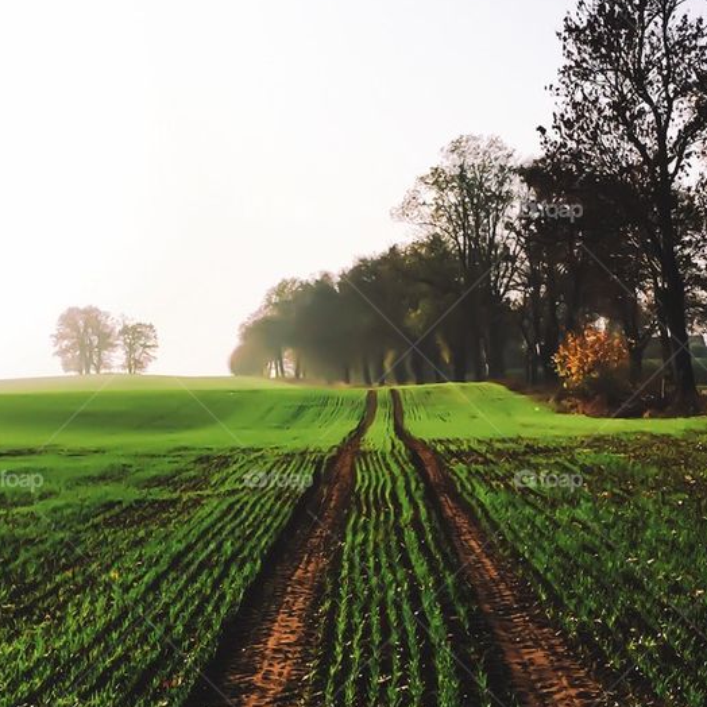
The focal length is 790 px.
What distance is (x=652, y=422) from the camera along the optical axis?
3810 centimetres

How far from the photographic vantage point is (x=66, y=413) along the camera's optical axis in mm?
58929

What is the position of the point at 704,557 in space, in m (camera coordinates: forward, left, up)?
(14.02, -5.95, -3.56)

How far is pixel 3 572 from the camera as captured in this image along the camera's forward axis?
14.4m

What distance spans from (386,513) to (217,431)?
1290 inches

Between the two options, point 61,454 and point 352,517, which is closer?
point 352,517

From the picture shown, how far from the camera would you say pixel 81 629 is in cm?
1108

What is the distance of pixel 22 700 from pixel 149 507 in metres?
13.3

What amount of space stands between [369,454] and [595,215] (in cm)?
1776

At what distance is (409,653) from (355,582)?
359cm

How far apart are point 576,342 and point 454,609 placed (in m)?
42.6

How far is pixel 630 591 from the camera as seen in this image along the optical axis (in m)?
12.5

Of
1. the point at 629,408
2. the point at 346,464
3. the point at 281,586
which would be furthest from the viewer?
the point at 629,408

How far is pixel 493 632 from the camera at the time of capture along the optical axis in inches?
430

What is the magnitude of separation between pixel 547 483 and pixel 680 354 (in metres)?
23.3

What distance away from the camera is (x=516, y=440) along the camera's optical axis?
36.0 m

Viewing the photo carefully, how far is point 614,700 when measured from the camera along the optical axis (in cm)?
869

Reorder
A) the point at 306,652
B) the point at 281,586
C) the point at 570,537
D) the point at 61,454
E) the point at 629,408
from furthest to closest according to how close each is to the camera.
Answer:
the point at 629,408, the point at 61,454, the point at 570,537, the point at 281,586, the point at 306,652

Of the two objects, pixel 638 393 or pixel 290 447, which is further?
pixel 638 393

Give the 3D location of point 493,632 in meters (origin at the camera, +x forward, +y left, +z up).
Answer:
(10.91, -1.93, -3.90)

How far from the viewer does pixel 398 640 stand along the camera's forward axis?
34.4 ft

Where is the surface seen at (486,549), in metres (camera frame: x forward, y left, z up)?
(15.68, -2.60, -3.92)

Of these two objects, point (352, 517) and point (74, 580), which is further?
point (352, 517)
